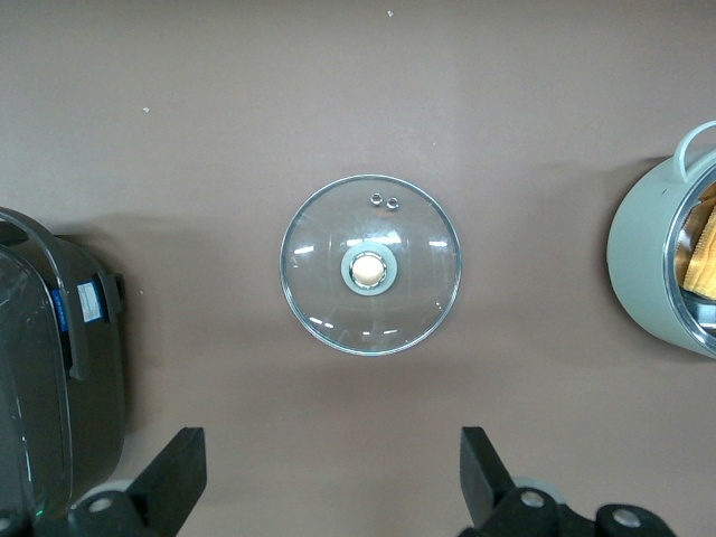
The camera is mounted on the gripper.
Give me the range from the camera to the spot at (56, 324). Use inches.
Approx. 17.6 inches.

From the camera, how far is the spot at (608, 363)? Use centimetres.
Approx. 57.4 centimetres.

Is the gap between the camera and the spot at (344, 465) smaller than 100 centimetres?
Yes.

